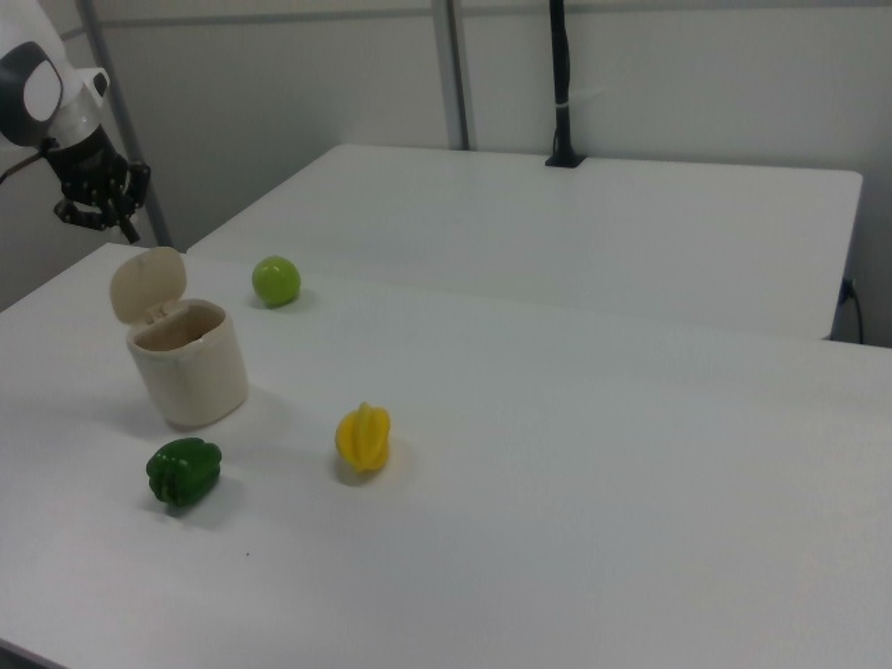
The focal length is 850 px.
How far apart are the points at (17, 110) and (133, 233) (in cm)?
29.9
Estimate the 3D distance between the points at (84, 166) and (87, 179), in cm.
1.8
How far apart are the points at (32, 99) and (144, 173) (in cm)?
23.6
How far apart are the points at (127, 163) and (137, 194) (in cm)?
4.4
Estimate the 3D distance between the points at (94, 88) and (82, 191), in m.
0.13
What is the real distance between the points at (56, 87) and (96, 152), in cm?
12.2
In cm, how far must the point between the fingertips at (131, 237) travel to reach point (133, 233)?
1.8
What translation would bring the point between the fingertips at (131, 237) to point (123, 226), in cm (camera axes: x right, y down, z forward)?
0.1, -1.1, -3.1
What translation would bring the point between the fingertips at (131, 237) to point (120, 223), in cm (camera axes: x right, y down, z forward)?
-0.2, -1.4, -3.4
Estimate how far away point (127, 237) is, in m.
1.12
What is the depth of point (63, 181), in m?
1.02
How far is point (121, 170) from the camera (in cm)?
106.2
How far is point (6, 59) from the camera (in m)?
0.84
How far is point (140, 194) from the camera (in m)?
1.09
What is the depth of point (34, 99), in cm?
85.3
